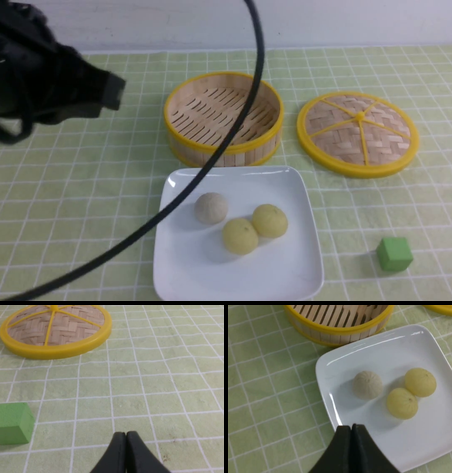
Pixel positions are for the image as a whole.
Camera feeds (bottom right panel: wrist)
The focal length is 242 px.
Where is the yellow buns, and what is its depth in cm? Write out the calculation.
Position in the image: (402, 403)
Edge pixels: (389, 393), (414, 415)
Apparent span = √((414 − 389)² + (415 − 393)²) = 33 px
True span ≈ 5.5 cm
Distance = focal length × true span ÷ apparent span = 242 × 5.5 ÷ 33 = 40.3 cm
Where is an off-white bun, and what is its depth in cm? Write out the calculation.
Position in the image: (367, 385)
Edge pixels: (352, 385), (382, 385)
Apparent span = 382 − 352 = 30 px
True span ≈ 5.1 cm
Distance = focal length × true span ÷ apparent span = 242 × 5.1 ÷ 30 = 41.1 cm
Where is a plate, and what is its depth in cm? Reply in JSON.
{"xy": [446, 424], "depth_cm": 44.1}
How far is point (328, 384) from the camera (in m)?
0.44
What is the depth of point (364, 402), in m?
0.45
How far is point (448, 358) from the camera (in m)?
0.49
